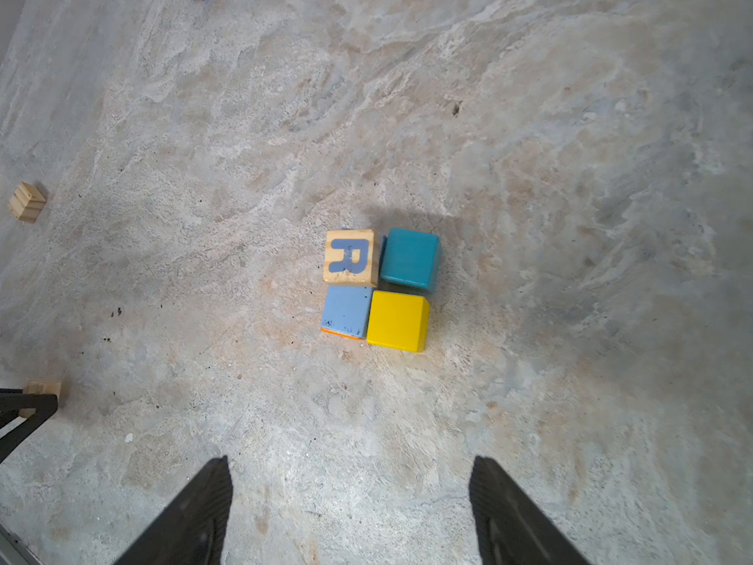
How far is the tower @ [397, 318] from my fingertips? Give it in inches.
4.5 inches
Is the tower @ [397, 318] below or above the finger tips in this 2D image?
above
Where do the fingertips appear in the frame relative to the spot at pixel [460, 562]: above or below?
above
